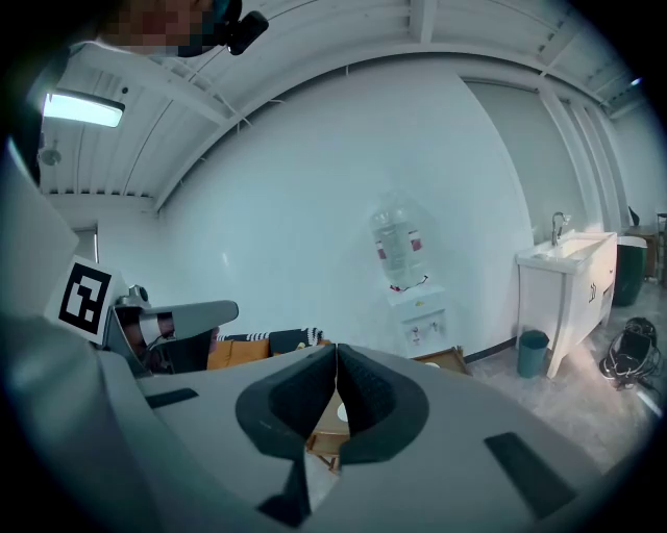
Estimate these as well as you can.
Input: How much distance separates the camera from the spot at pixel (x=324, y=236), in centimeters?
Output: 110.5 centimeters
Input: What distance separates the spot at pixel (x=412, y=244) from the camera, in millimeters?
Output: 738 millimeters
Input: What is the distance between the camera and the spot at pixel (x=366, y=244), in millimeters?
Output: 1038 millimeters
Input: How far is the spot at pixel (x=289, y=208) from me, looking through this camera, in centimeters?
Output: 114.6 centimeters
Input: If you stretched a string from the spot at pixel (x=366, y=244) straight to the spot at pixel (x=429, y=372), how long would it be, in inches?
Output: 39.7 inches
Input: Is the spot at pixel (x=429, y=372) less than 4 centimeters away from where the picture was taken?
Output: no
